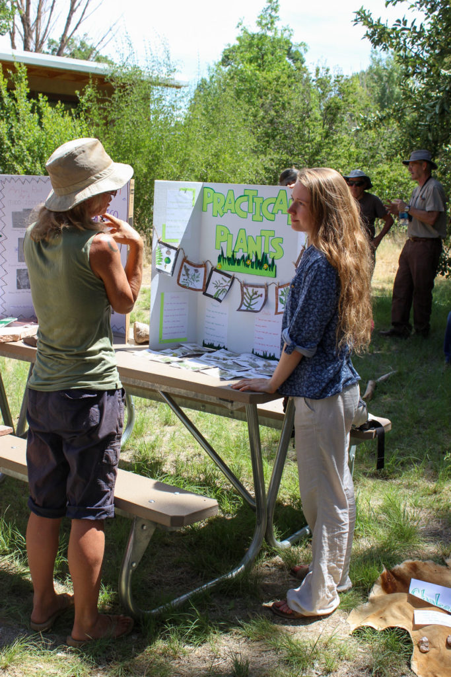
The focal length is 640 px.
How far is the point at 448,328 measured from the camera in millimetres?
5898

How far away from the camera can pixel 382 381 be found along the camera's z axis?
5602 mm

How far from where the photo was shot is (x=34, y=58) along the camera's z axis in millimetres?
12297

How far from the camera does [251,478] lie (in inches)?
150

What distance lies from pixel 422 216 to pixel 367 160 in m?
9.69

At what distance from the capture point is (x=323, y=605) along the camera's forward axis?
250cm

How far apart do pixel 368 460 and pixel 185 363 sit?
5.62ft

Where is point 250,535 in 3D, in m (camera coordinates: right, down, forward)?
(0.12, 0.97, 3.14)

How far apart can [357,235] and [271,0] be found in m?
39.9

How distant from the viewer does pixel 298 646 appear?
2289 mm

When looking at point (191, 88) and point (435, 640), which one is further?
point (191, 88)

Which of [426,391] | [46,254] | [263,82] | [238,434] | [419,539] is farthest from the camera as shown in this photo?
[263,82]

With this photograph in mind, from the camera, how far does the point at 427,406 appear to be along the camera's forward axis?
4973 millimetres

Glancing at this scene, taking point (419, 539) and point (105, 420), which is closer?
point (105, 420)

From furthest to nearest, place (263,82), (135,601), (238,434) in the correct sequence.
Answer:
(263,82), (238,434), (135,601)

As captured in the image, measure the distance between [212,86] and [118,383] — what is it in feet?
47.7

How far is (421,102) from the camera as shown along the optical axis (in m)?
6.92

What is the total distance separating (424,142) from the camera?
280 inches

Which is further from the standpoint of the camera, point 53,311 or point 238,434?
point 238,434

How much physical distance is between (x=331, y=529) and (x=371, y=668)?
49 cm

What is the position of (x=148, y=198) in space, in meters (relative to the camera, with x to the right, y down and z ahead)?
(-1.35, -2.45, 11.16)

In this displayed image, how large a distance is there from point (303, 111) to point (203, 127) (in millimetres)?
2673

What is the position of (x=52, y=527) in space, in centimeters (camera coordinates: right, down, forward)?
(-61, 66, 225)
